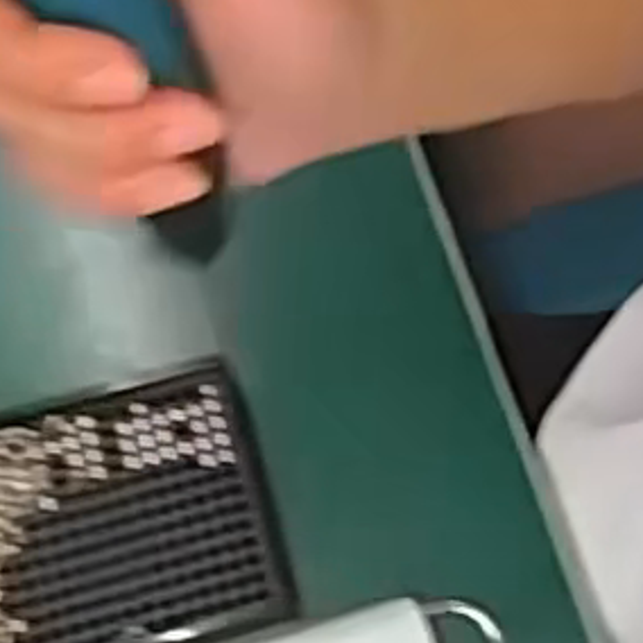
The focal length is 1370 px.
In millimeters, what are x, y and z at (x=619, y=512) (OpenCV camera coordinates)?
(116, 75, 526)

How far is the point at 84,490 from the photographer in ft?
1.48

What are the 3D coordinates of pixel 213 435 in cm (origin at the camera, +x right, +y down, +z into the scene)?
(-3.6, 3.8, 45.7)

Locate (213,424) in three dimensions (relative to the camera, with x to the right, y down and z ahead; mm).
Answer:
(-36, 34, 457)

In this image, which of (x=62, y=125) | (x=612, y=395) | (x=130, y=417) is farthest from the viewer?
(x=612, y=395)

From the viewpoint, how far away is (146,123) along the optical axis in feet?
0.97

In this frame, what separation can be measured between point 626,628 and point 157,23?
33.3 centimetres

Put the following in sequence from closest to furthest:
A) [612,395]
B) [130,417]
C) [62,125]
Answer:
1. [62,125]
2. [130,417]
3. [612,395]

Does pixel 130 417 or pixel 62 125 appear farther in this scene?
pixel 130 417

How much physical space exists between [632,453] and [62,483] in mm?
219

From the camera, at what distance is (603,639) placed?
52.8cm

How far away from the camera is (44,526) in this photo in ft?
1.47

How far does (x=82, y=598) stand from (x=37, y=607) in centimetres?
1.5

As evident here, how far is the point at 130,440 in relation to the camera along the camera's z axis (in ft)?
1.50

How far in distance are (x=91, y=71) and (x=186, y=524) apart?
19.8cm

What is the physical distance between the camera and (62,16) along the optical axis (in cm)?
28.7

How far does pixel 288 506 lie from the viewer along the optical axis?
530mm

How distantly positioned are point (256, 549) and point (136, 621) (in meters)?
0.04

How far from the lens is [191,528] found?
445 millimetres

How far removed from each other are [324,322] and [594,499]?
126 mm

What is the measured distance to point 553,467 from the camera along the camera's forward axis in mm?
537
